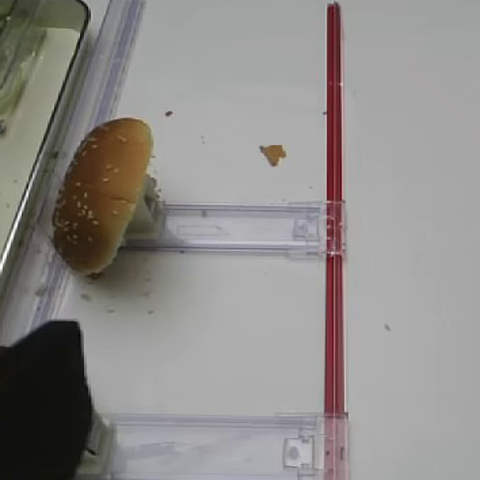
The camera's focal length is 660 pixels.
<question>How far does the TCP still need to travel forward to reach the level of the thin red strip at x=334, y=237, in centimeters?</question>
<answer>Around 26.8 cm</answer>
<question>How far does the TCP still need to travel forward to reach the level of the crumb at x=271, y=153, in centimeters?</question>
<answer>Around 32.8 cm</answer>
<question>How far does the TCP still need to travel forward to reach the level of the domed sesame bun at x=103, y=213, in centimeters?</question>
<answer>Around 20.2 cm</answer>
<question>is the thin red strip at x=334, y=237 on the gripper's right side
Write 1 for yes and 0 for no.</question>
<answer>1</answer>
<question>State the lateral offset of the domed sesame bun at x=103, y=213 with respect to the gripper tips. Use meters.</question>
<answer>0.105 m left</answer>
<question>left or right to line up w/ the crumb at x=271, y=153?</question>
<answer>Left</answer>
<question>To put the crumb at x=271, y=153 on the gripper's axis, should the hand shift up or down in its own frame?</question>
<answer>Down</answer>
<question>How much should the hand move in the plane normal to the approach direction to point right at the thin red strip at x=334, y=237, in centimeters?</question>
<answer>1.1 cm right; 10.3 cm down</answer>
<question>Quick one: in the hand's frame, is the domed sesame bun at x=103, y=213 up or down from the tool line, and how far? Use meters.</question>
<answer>0.057 m down</answer>
